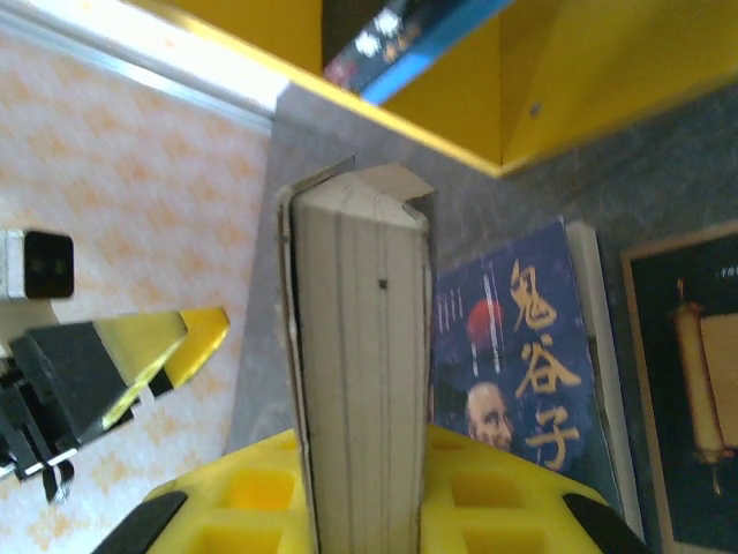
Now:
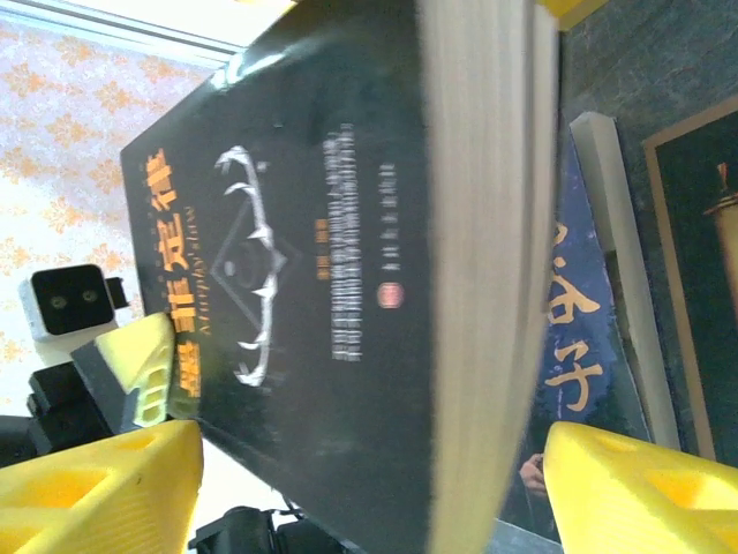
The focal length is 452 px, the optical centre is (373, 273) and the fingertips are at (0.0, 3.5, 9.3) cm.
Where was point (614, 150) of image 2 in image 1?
[594, 255]
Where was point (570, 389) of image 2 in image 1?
[548, 448]
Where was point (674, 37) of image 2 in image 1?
[644, 179]
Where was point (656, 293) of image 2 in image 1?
[625, 374]
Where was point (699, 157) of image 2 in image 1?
[663, 272]
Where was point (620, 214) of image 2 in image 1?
[599, 307]
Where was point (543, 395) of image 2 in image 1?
[523, 451]
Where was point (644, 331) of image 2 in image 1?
[613, 405]
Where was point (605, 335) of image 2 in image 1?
[584, 405]
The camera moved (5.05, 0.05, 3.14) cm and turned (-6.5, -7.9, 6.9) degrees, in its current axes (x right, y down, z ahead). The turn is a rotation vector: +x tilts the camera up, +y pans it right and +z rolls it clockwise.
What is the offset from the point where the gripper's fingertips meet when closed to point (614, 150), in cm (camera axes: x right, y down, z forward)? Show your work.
In image 1: (594, 255)
Lens distortion: small
Corrected for the turn = (594, 255) rotated by (6.5, 7.9, -6.9) degrees = (674, 166)
Disparity in x = 674 - 614 = 60 px
Pixels from centre = 674 - 373 = 301 px
Depth = (focal length · move right - pixels from centre · move ahead) / disparity = (452 · 5.05 - 301 · 3.14) / 60 = (2282.6 - 945.14) / 60 = 1337.46 / 60 = 22.3 cm
Right of the camera = (x - centre x) · depth / focal length = (614 - 373) · 22.3 / 452 = 11.9 cm
Down from the camera = (y - centre y) · depth / focal length = (150 - 273) · 22.3 / 452 = -6.1 cm
From the fingertips = (right, down, depth) - fingertips = (11.9, -6.1, 22.3) - (0.0, 3.5, 9.3) = (11.9, -9.6, 13.0) cm
Between the fingers? no
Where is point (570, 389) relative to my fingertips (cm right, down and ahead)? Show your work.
In image 1: (548, 448)
Lens distortion: small
Corrected for the turn = (548, 448) rotated by (6.5, 7.9, -6.9) degrees = (634, 375)
Disparity in x = 634 - 570 = 64 px
Pixels from centre = 634 - 373 = 261 px
Depth = (focal length · move right - pixels from centre · move ahead) / disparity = (452 · 5.05 - 261 · 3.14) / 64 = (2282.6 - 819.54) / 64 = 1463.06 / 64 = 22.9 cm
Right of the camera = (x - centre x) · depth / focal length = (570 - 373) · 22.9 / 452 = 10.0 cm
Down from the camera = (y - centre y) · depth / focal length = (389 - 273) · 22.9 / 452 = 5.9 cm
From the fingertips = (right, down, depth) - fingertips = (10.0, 5.9, 22.9) - (0.0, 3.5, 9.3) = (10.0, 2.4, 13.6) cm
Between the fingers? no
